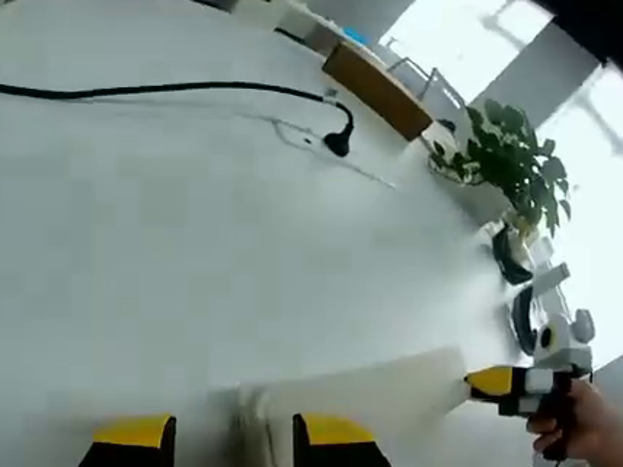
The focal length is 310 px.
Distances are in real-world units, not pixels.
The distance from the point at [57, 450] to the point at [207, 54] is 48 centimeters.
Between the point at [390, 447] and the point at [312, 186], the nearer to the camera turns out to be the point at [390, 447].
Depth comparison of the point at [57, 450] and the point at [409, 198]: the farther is the point at [409, 198].
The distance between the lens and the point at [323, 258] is 26 centimeters.
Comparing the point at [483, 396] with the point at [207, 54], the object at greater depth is the point at [207, 54].
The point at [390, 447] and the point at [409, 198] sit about 38 centimeters from each other.
